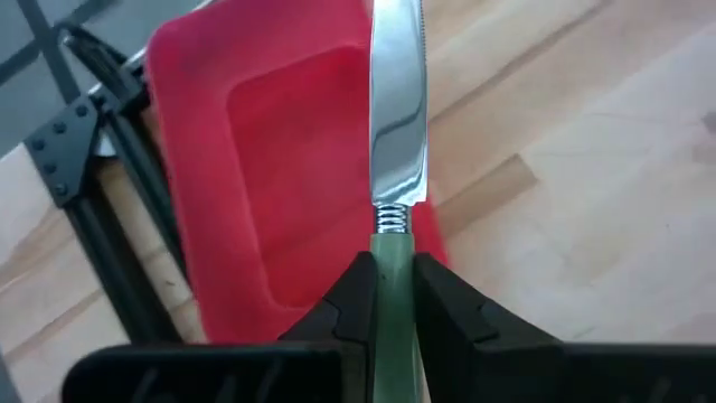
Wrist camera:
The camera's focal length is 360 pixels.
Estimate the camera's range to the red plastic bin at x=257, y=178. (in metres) 0.258 m from the camera.
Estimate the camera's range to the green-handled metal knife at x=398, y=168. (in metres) 0.109 m from the camera.
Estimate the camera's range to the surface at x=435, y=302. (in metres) 0.078 m from the camera.
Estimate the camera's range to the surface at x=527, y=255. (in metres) 0.226 m from the camera.
